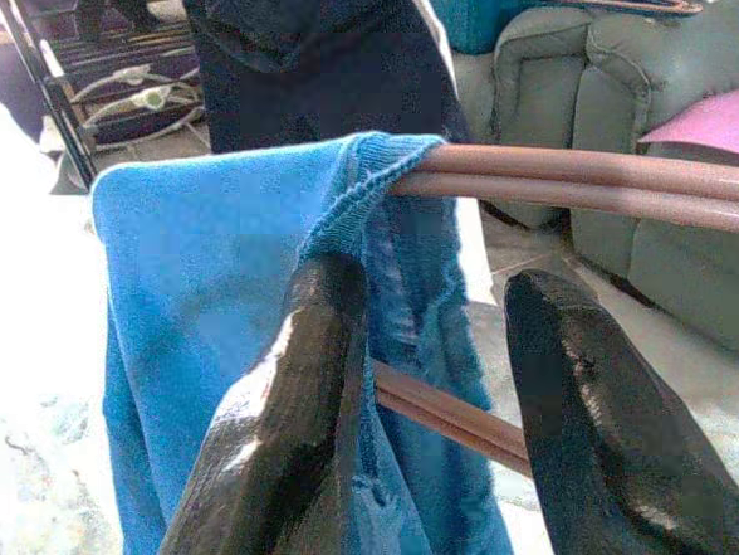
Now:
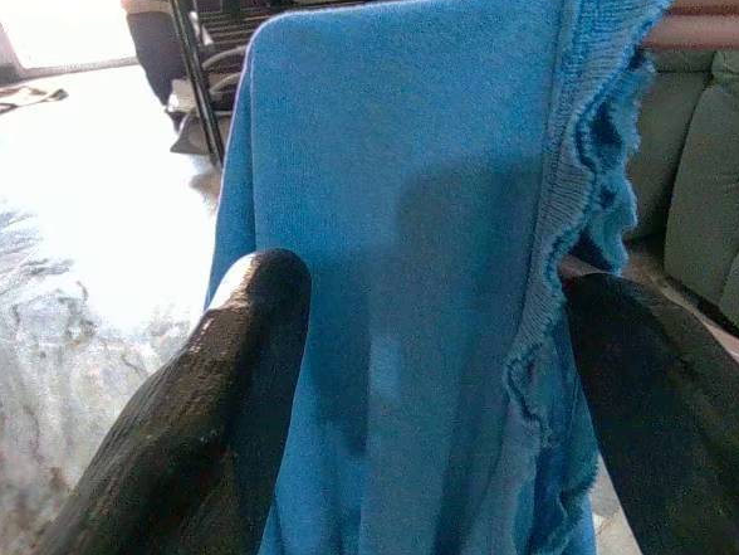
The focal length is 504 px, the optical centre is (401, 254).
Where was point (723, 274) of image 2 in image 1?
[627, 249]
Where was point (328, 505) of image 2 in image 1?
out of view
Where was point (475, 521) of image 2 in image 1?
out of view
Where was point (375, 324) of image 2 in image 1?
out of view
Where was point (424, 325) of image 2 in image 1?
out of view
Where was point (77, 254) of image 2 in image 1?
out of view
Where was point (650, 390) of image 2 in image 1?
on the gripper
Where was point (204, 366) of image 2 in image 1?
on the gripper
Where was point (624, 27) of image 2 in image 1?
moved
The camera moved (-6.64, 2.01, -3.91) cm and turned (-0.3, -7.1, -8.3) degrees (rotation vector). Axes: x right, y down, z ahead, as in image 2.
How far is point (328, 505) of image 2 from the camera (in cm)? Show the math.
In image 1: out of view, so can't triangulate
Estimated depth ≈ 13.6 cm
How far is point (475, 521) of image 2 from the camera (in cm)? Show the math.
In image 1: out of view, so can't triangulate
Estimated depth ≈ 12.1 cm
